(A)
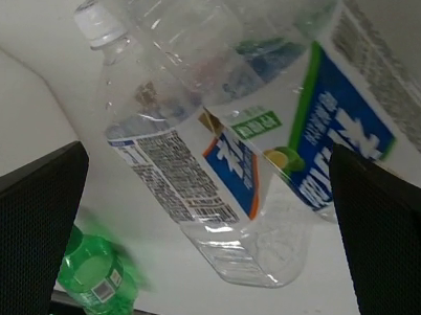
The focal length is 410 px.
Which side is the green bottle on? left
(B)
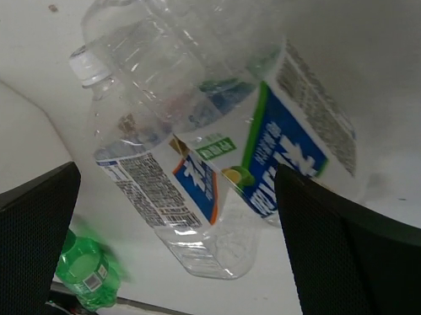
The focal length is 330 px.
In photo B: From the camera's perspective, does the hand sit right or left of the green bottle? right
